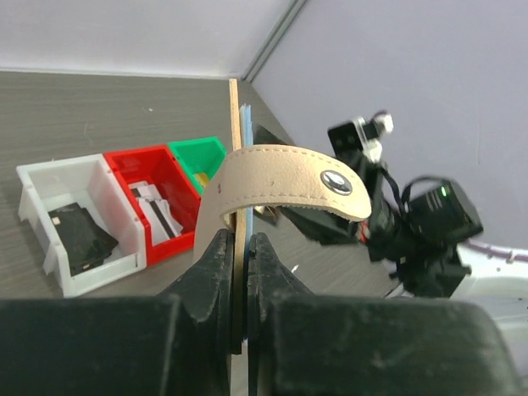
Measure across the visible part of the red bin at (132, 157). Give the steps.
Actual size ≈ 18.4 cm
Edges: (140, 148), (182, 251)
Size in the image = √((182 − 140)² + (251 − 148)²) = 111 px
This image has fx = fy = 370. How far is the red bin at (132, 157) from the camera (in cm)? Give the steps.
Distance from the camera = focal length × actual size / size in the image = 370 × 18.4 / 111 = 61.3 cm
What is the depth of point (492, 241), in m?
0.755
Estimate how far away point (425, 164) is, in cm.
82.2
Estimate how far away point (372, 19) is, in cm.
84.7
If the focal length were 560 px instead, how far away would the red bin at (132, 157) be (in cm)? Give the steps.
Distance from the camera = focal length × actual size / size in the image = 560 × 18.4 / 111 = 92.8 cm
